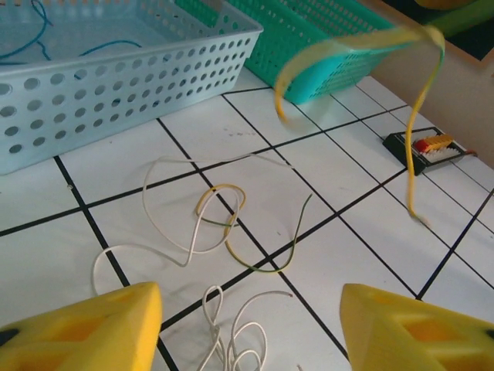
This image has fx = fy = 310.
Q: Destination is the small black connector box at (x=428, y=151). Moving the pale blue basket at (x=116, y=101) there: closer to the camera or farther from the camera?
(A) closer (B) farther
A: B
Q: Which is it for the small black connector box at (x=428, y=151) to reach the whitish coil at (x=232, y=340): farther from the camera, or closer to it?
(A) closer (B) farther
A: A
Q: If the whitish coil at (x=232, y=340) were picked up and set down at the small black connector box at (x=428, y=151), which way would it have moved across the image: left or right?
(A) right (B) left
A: A
